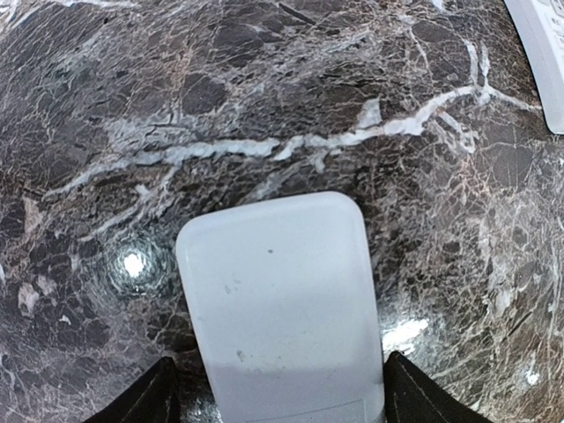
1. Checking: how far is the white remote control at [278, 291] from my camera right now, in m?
0.079 meters
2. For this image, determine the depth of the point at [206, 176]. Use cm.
9.8 centimeters
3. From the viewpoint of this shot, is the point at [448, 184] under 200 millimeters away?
Yes
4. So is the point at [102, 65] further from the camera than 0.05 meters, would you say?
Yes
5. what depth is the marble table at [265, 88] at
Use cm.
9.9 centimeters
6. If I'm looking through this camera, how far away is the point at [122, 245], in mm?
97 millimeters
